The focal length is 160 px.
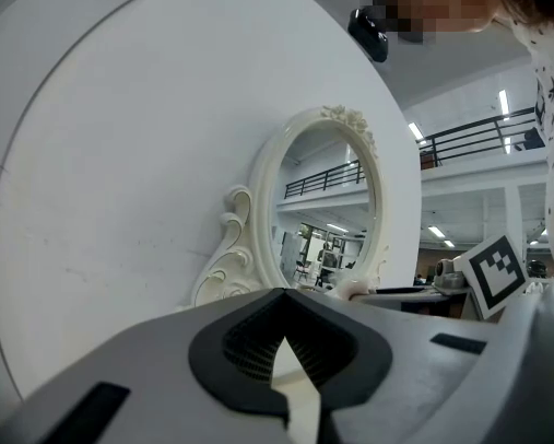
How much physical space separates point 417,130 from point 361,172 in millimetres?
4817

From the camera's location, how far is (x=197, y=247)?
0.351 meters

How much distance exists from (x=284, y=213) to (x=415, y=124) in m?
5.020

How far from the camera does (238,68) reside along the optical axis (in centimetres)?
36.2

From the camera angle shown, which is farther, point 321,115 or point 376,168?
point 376,168

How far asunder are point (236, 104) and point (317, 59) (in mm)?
461

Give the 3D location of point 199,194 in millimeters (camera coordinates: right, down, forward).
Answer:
(-174, -61, 348)

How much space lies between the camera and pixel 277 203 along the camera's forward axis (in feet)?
1.347

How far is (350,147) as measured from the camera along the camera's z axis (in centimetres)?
54.6

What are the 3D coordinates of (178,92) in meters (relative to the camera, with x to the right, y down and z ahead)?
(-0.248, -0.314, 0.306)

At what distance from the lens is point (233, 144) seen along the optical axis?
1.221 feet

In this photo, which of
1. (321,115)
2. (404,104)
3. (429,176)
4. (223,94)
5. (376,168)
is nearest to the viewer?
(223,94)

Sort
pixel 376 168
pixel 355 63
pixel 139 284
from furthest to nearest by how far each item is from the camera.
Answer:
pixel 355 63 → pixel 376 168 → pixel 139 284

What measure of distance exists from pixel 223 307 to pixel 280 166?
0.374 m

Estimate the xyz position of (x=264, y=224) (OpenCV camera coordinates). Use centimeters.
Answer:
(-2.6, 0.6, 35.5)

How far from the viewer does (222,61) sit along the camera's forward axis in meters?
0.341

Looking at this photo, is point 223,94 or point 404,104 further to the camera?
point 404,104

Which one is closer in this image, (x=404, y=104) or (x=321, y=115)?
(x=321, y=115)

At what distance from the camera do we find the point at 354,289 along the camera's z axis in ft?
0.615

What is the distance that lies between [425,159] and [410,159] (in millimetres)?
2518

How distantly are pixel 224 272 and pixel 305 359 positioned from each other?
0.284 metres

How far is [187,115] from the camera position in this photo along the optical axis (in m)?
0.322

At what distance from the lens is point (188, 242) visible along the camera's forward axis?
1.125ft
